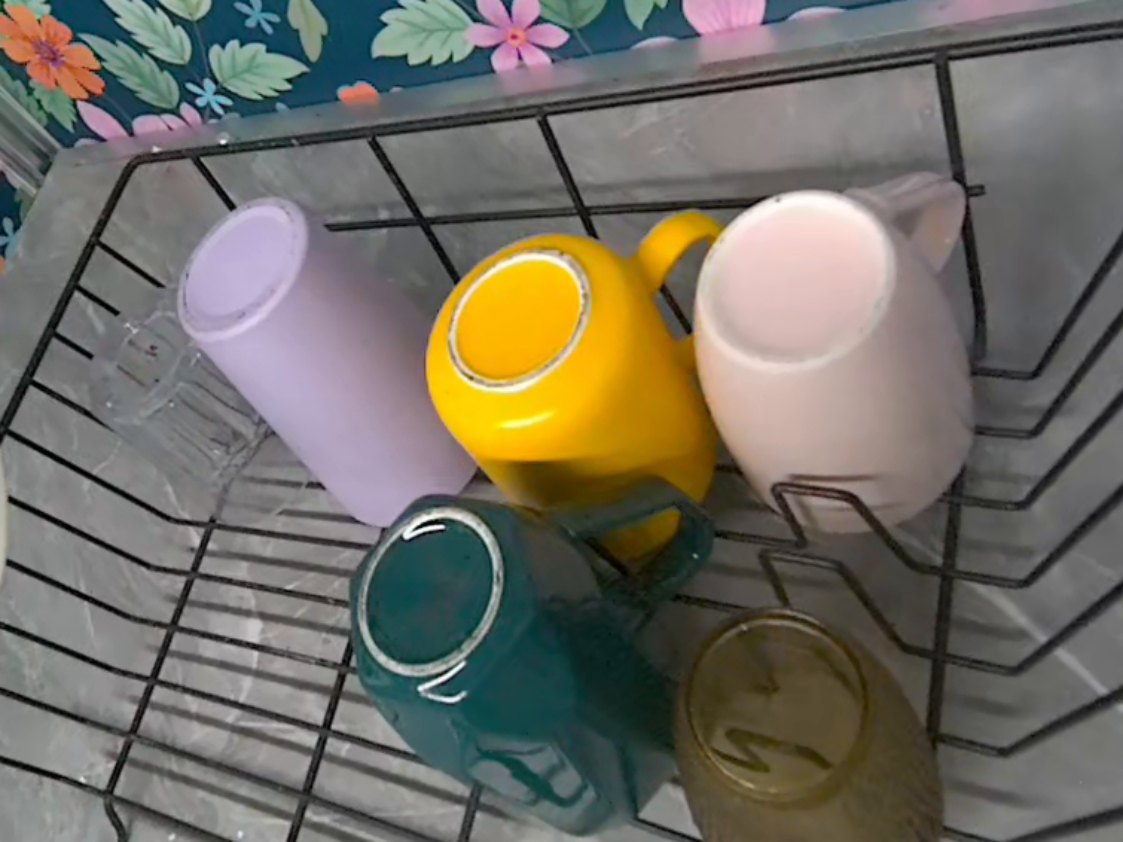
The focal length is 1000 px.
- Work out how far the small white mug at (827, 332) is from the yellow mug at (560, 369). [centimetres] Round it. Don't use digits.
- Eight centimetres
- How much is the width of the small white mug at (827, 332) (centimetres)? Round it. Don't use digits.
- Eight centimetres
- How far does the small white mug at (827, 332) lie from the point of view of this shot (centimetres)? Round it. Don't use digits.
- Twenty-seven centimetres
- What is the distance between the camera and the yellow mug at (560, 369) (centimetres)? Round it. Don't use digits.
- Thirty-one centimetres
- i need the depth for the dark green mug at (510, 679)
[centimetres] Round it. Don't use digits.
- Twenty-seven centimetres
